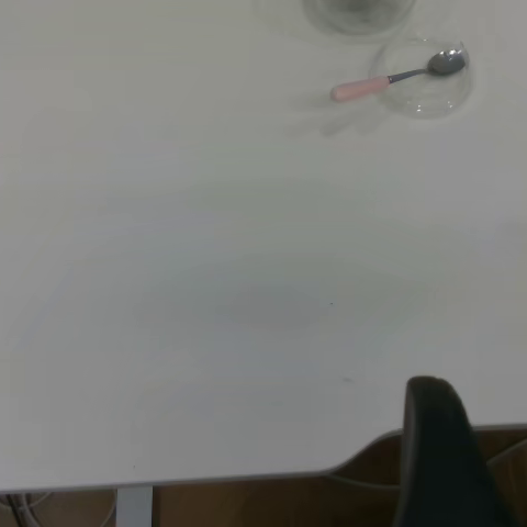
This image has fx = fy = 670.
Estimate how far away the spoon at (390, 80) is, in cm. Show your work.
True span ≈ 12.3 cm
Edge pixels: (334, 99), (463, 57)
Span in the image = √((463 − 334)² + (99 − 57)²) = 136 px
Distance from the camera = focal length × true span ÷ span in the image = 670 × 12.3 ÷ 136 = 60.6 cm
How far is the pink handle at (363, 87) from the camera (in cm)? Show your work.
True span ≈ 5.3 cm
Edge pixels: (331, 96), (389, 81)
Span in the image = √((389 − 331)² + (96 − 81)²) = 60 px
Distance from the camera = focal length × true span ÷ span in the image = 670 × 5.3 ÷ 60 = 59.2 cm
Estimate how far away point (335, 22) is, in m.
0.614
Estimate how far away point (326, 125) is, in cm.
56.6
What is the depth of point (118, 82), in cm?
58.2
